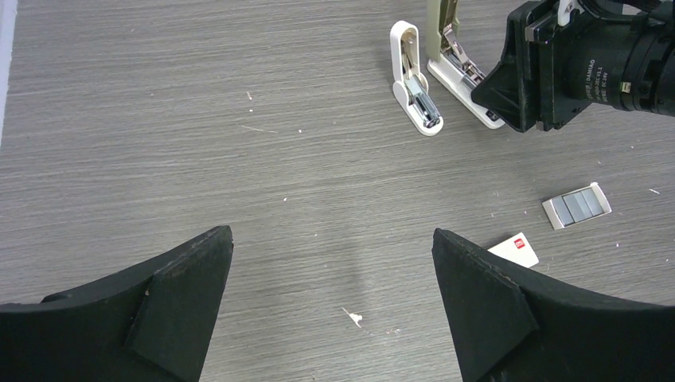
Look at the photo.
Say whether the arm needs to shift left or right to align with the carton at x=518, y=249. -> That's right.
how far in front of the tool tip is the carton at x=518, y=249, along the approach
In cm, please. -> Estimated 7.8 centimetres.
